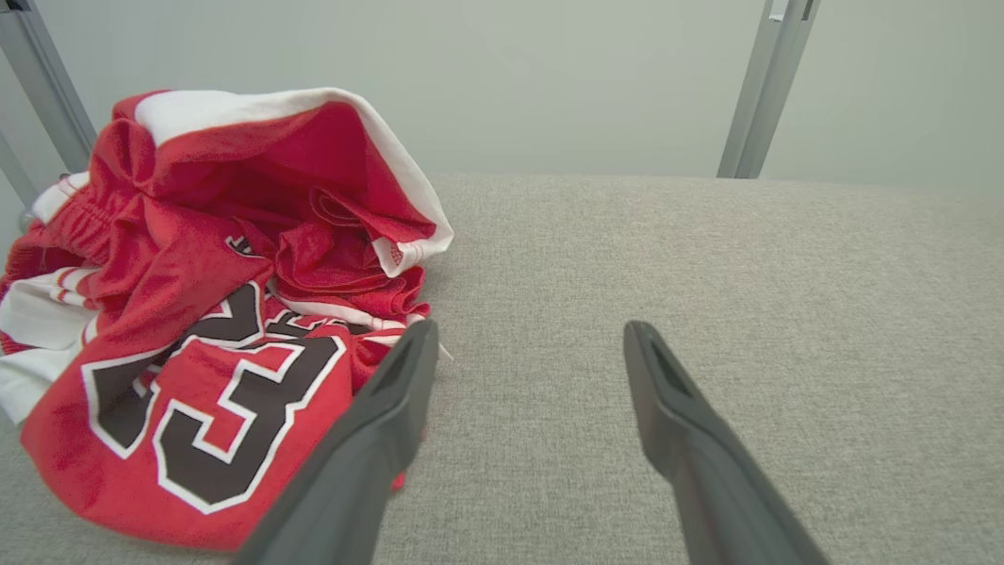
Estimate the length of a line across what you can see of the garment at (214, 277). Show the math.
Actual span ~ 17.7 cm
Opposite edges: (47, 483), (361, 99)
Span in the image = sqrt((361 - 47)**2 + (483 - 99)**2) = 496 px
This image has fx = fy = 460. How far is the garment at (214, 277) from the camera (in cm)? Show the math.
Depth = focal length * actual span / span in the image = 460 * 17.7 / 496 = 16.4 cm
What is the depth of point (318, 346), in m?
0.18
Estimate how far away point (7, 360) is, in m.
0.20
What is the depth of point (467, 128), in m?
0.68
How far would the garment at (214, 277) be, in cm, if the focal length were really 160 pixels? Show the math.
Depth = focal length * actual span / span in the image = 160 * 17.7 / 496 = 5.7 cm
